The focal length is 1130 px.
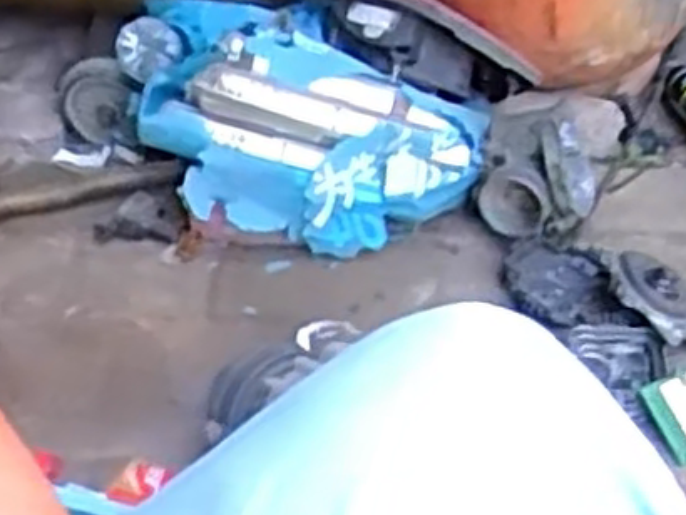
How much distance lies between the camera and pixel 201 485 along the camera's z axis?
1.255ft

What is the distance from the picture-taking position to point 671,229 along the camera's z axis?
1.107 meters

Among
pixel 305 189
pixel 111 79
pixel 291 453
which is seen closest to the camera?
pixel 291 453

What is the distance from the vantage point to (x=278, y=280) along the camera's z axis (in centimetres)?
110.7

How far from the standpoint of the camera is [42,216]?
3.789 ft

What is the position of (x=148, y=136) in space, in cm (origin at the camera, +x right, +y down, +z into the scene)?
(-18.8, -11.7, 111.1)

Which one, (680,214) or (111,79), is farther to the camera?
(111,79)

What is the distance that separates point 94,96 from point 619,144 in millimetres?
583

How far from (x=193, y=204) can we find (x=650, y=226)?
0.448 meters

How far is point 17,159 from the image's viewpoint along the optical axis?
4.144 ft

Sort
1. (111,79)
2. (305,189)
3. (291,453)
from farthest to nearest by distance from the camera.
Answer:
(111,79) > (305,189) > (291,453)

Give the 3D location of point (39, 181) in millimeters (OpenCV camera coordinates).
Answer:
(-317, -79, 1205)

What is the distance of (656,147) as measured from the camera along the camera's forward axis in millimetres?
1208

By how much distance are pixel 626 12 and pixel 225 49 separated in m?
0.414

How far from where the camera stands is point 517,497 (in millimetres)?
361

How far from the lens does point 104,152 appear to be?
1291mm

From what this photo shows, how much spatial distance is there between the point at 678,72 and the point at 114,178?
0.632 metres

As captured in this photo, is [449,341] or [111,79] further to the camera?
[111,79]

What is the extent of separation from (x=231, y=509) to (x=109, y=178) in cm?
87.8

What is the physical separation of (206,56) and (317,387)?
0.805 m

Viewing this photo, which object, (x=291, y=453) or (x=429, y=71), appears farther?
(x=429, y=71)

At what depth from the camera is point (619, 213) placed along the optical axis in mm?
1141

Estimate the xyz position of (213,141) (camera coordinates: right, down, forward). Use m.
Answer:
(-0.121, -0.109, 1.072)
